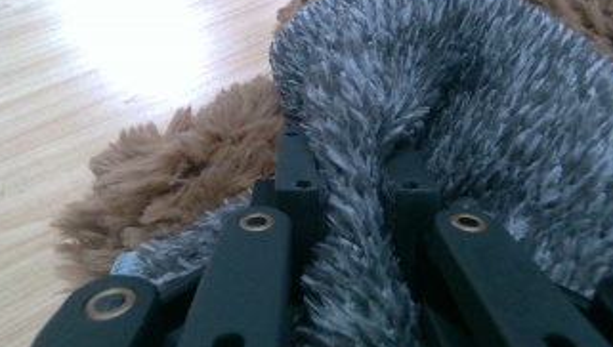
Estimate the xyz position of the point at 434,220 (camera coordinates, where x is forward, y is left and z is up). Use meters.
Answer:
(0.078, -0.024, -0.009)

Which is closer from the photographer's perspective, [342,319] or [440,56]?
[342,319]

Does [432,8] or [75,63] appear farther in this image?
[75,63]

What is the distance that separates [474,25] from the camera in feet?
0.39

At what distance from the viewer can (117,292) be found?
6.3cm

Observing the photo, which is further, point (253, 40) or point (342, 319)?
point (253, 40)

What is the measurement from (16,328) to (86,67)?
182mm

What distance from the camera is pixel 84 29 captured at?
31.9cm

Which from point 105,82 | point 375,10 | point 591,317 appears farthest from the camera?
point 105,82

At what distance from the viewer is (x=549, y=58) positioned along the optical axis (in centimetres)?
11.8

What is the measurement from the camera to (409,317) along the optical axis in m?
0.08

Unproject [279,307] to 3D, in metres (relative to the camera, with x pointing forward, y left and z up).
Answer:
(0.058, 0.004, -0.019)

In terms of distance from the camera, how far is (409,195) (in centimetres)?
8.4

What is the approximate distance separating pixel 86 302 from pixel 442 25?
0.354ft

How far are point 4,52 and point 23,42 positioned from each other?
0.01 metres

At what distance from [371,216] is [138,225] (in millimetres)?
128

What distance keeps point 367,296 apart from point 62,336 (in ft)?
0.16

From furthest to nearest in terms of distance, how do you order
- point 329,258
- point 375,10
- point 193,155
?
point 193,155
point 375,10
point 329,258

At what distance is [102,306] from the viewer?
0.202 feet

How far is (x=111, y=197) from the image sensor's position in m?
0.18

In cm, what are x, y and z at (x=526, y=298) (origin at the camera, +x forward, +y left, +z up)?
(5.8, -3.1, -1.8)

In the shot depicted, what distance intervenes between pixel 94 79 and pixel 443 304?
0.926ft

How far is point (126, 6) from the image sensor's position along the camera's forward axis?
339 mm
